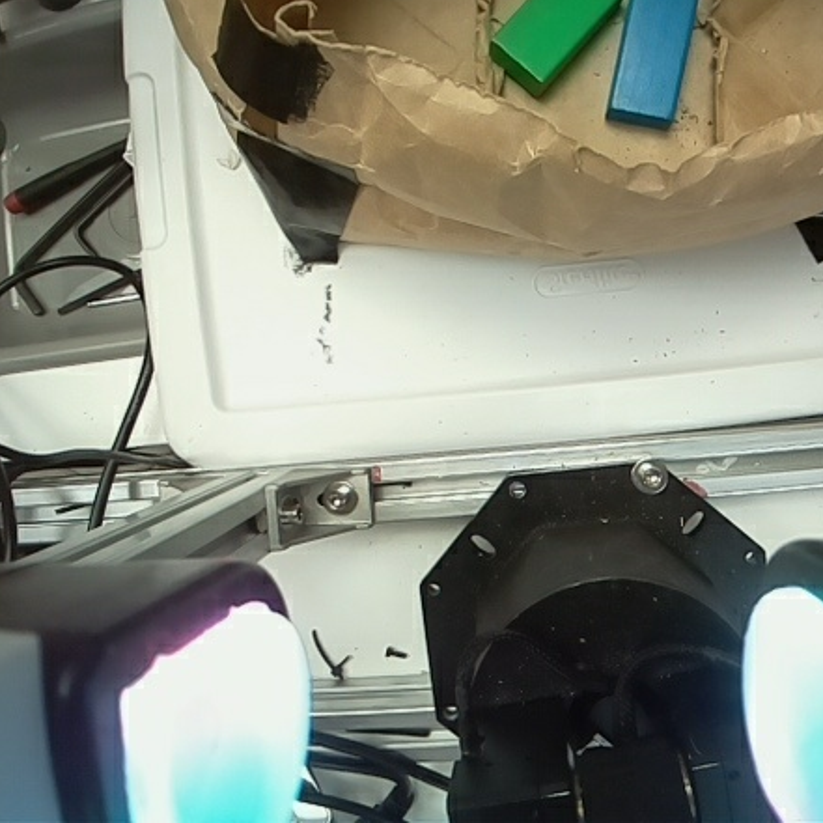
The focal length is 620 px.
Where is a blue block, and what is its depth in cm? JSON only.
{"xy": [663, 10], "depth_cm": 26.4}
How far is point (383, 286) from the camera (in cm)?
27.4
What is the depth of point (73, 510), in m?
0.269
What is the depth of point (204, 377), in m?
0.268
